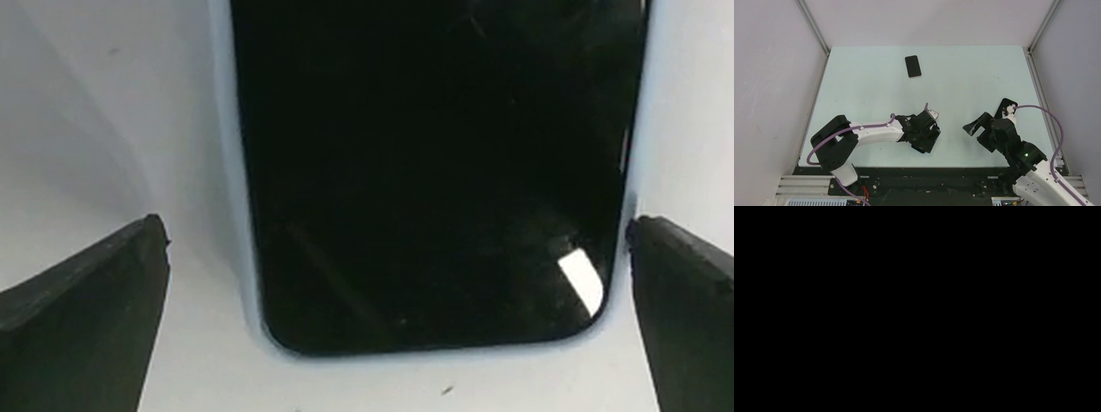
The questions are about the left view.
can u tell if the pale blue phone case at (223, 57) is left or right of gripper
left
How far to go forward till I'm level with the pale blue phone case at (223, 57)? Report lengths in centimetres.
~2.0 cm
